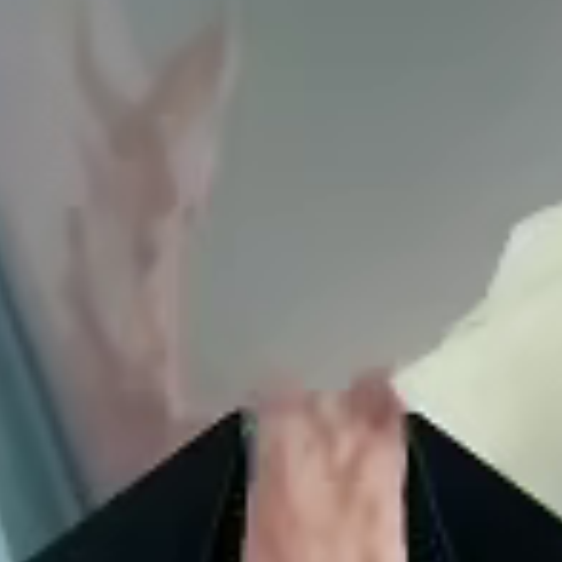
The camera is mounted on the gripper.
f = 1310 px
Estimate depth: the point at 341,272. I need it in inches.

16.2

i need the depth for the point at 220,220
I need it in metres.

0.472

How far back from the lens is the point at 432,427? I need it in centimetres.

19.2

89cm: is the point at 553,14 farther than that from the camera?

No.

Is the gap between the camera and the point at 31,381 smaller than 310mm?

No.

